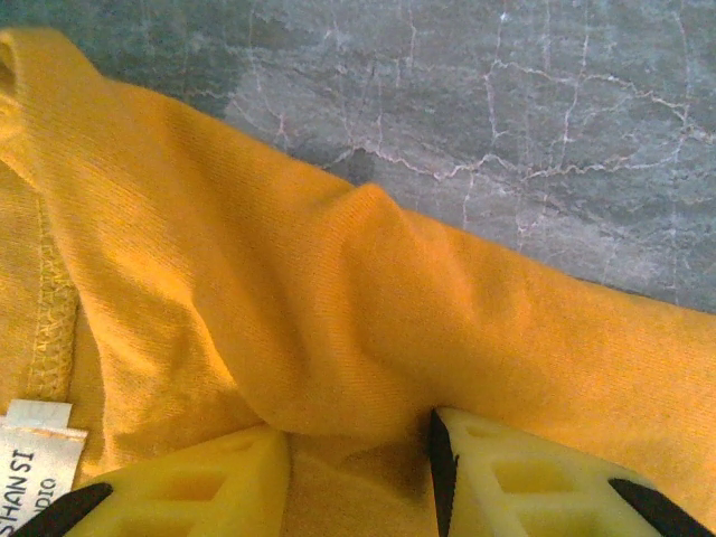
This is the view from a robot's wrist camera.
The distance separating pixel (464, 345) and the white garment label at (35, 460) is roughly 0.09 m.
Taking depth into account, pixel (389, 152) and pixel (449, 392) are 0.05 m apart.
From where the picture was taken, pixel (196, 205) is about 0.08 m away.
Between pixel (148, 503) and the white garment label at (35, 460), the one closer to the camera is pixel (148, 503).
